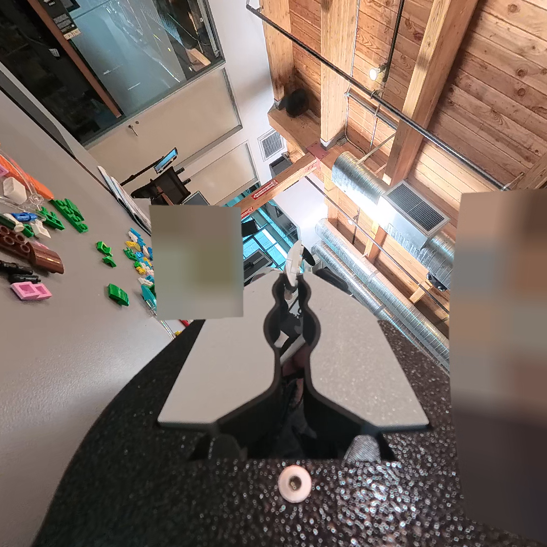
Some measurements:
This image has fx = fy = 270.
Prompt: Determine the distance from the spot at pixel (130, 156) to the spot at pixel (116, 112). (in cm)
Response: ~287 cm

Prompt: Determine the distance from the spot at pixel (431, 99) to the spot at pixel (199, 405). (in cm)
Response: ~348 cm

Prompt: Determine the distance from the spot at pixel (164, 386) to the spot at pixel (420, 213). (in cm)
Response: ~325 cm

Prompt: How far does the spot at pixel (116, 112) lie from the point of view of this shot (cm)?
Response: ~158 cm

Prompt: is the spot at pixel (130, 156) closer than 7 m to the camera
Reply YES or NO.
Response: YES

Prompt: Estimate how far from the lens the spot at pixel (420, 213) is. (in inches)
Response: ~112 in

